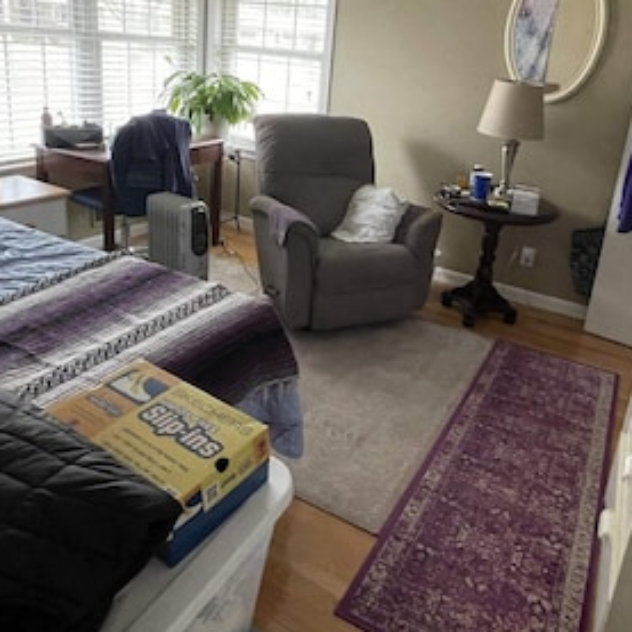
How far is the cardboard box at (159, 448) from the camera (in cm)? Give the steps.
Edge pixels: (65, 392), (191, 553)
True size ≈ 26.5 cm
Size in pixels = √((191 - 65)² + (553 - 392)²) = 204 px
Focal length ≈ 580 px
Distance = focal length × true size / size in pixels = 580 × 26.5 / 204 = 75.3 cm
